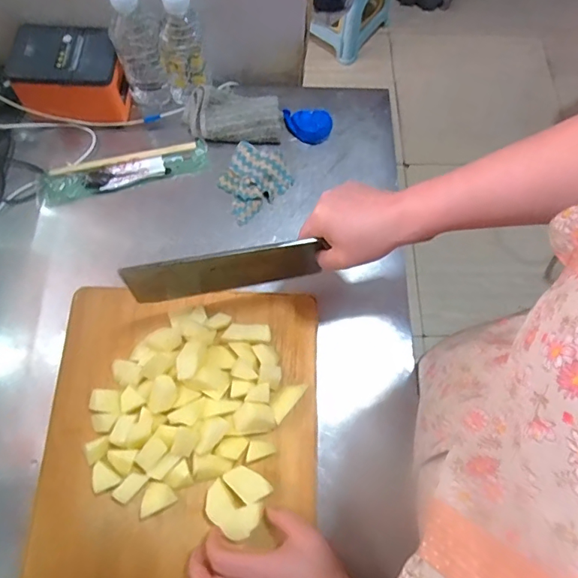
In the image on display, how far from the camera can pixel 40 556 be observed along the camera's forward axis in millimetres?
485

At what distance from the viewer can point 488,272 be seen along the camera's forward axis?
55.69 inches

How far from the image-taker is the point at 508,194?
0.381 metres

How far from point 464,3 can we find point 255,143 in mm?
1607

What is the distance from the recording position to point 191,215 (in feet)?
2.084

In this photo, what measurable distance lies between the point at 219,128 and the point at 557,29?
170.7 centimetres

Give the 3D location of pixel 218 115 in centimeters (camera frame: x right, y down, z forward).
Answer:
(-9.8, -24.1, 65.6)

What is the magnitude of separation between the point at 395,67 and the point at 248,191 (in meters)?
1.357

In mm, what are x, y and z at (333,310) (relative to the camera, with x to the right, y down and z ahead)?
(56, 27, 592)

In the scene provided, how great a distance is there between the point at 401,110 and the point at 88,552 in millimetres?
1650

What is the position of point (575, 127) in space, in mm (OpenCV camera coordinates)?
(227, -127, 371)

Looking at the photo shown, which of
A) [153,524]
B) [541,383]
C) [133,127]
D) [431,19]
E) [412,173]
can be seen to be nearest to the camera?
[541,383]

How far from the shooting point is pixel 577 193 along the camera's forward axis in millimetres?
369

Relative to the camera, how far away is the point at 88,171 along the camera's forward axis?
637mm

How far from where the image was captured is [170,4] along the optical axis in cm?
56.1

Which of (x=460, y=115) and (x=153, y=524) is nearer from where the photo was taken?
(x=153, y=524)

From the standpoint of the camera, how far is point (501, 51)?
1.719 meters

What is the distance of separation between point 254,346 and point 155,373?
0.113 metres

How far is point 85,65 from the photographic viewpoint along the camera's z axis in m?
0.608

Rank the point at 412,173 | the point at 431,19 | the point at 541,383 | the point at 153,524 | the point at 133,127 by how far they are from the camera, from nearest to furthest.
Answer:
1. the point at 541,383
2. the point at 153,524
3. the point at 133,127
4. the point at 412,173
5. the point at 431,19

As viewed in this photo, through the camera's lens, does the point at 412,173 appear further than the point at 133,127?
Yes

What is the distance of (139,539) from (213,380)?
0.580 ft

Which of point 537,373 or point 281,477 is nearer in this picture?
point 537,373
